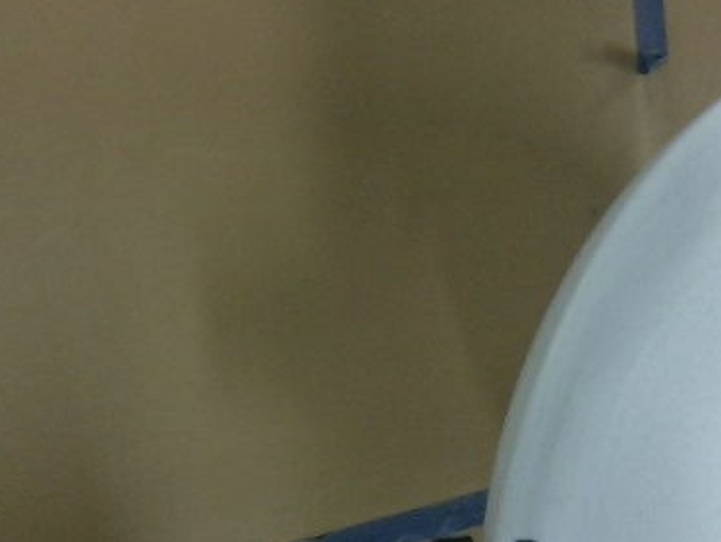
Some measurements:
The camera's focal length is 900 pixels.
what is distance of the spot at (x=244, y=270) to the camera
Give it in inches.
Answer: 8.6
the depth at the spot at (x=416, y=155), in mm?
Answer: 228
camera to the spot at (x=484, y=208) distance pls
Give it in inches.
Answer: 9.2
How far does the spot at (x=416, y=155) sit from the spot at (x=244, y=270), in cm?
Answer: 5.2
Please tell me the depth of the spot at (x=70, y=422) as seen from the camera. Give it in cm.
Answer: 21.2
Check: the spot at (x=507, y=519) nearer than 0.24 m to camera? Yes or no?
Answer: Yes
